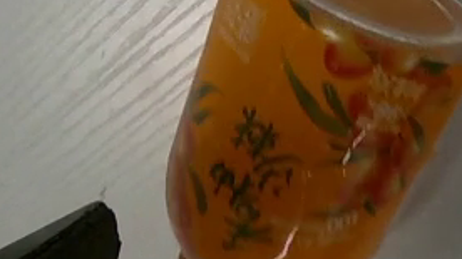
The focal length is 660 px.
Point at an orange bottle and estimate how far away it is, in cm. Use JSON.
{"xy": [337, 69], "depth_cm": 13.0}
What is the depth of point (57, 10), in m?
0.21
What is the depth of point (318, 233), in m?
0.15
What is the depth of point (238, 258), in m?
0.16
